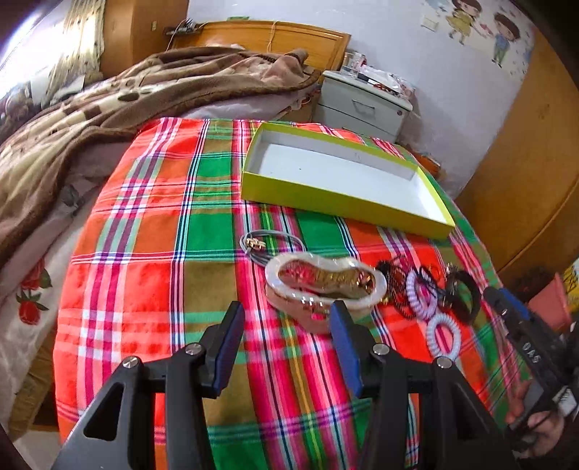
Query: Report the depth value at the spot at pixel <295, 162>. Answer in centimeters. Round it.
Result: approx. 29 cm
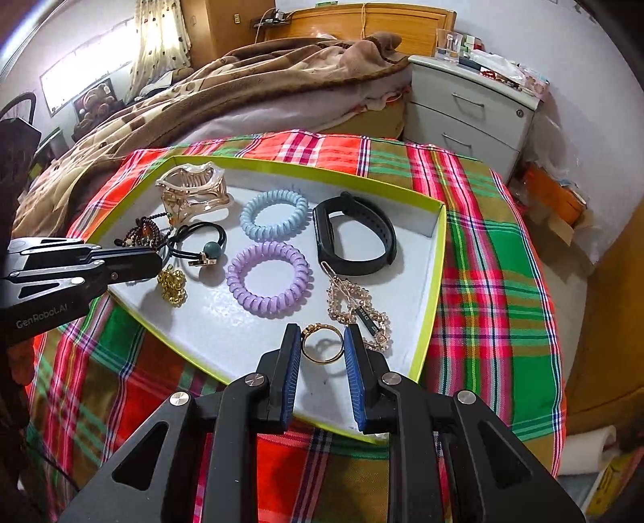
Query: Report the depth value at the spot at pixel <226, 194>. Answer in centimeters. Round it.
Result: approx. 19 cm
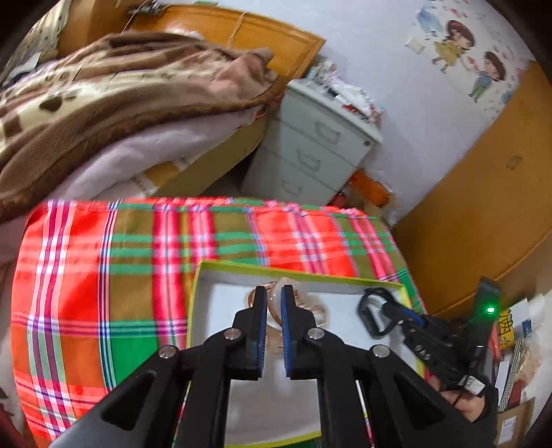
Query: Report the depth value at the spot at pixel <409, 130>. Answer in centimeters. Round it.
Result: approx. 92 cm
